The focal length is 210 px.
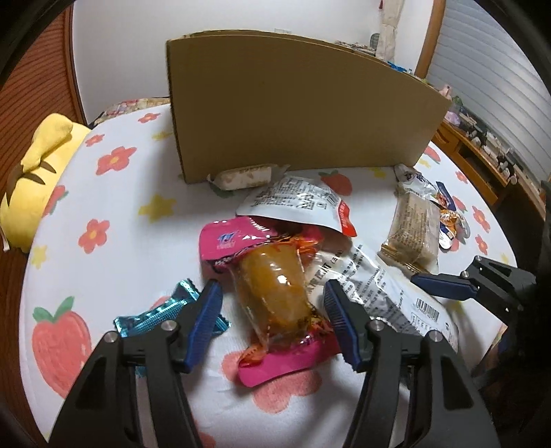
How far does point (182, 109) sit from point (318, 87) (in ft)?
0.319

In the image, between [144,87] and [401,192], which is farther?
[144,87]

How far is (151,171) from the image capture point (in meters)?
0.180

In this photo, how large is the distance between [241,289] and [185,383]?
6.7cm

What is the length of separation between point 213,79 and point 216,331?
15.3 centimetres

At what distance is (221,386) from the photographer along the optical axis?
0.297 ft

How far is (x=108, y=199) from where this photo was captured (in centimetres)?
15.3

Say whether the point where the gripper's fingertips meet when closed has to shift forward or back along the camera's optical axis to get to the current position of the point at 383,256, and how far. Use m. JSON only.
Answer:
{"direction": "forward", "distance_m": 0.025}

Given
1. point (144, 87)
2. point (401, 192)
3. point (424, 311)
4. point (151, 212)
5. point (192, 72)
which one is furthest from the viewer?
point (144, 87)

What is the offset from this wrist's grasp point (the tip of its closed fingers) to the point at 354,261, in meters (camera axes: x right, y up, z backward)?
(0.056, 0.012, -0.006)

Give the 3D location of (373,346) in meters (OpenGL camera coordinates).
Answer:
(0.038, -0.046, -0.066)

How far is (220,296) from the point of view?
10.9 cm

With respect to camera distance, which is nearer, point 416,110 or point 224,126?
point 224,126

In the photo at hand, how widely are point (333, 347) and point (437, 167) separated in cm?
36.3

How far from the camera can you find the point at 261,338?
0.098 m

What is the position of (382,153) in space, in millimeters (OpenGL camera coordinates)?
(127, 87, -213)

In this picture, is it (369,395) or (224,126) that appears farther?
(224,126)

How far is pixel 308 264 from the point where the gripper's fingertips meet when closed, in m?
0.026

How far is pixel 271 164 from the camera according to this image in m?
0.183

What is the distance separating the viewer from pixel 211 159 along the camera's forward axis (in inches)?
6.29

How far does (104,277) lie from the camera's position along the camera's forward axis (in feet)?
0.372

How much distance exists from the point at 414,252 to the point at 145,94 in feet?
7.172

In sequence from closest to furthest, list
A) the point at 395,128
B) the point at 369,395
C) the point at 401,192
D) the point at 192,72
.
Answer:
the point at 369,395 → the point at 192,72 → the point at 395,128 → the point at 401,192

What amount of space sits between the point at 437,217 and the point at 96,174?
36.7 centimetres

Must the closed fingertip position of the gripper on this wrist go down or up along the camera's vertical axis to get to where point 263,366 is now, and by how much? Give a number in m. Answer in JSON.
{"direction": "down", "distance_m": 0.037}

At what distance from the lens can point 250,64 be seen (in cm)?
10.3

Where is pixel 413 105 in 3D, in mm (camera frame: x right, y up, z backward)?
(145, 127, -156)
